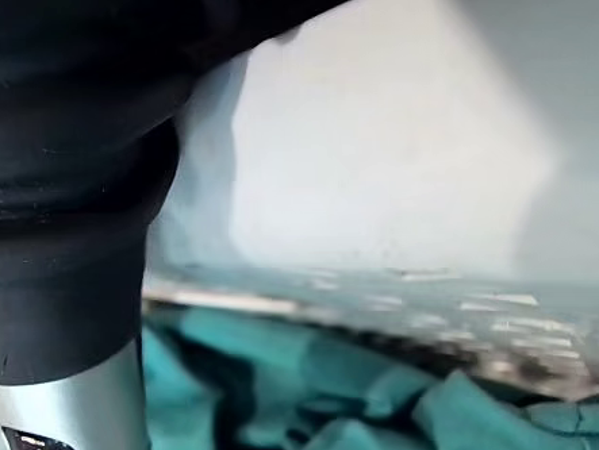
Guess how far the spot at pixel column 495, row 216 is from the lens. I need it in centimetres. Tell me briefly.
Roughly 6.0cm.
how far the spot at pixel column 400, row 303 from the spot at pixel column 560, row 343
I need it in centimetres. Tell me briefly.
Just about 3.6cm.
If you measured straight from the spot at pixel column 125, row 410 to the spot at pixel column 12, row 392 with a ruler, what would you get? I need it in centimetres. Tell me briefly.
Around 2.2cm.
